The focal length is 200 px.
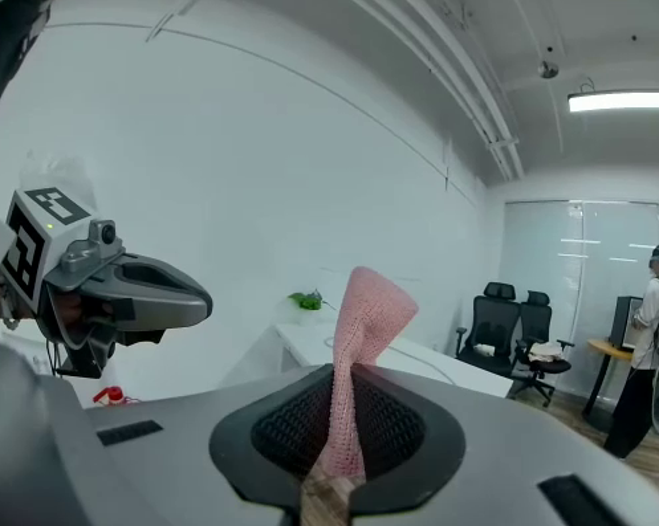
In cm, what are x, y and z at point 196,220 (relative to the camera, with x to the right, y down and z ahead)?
(-57.9, -18.5, 79.6)

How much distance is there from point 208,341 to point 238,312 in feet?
0.648

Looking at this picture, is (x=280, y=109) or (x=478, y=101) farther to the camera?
(x=478, y=101)

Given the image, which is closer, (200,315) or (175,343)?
(200,315)

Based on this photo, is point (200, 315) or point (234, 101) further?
point (234, 101)

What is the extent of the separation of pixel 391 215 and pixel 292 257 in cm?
79.8

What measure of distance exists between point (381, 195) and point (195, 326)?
4.358ft

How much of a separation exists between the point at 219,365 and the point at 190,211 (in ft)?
2.377

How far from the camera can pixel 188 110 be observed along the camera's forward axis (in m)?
0.701

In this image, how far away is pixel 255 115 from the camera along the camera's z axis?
85.9 centimetres

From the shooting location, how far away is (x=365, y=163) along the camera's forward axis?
4.034ft

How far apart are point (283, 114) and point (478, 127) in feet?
6.360

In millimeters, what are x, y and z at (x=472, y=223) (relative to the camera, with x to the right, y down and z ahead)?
(1828, -526, 2188)

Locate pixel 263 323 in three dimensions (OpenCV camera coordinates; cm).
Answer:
(-33.9, 30.7, 98.1)

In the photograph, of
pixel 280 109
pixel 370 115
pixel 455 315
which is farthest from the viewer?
pixel 455 315

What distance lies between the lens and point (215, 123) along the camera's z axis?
2.541 ft

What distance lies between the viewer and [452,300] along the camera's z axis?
2.038m

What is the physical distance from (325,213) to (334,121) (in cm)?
59.2

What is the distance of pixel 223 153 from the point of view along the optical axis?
817 mm

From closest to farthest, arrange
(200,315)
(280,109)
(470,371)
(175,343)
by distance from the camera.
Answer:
(200,315), (470,371), (175,343), (280,109)

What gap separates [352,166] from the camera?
46.37 inches

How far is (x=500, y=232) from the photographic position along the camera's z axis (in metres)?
2.252

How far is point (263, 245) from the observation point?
3.145 ft
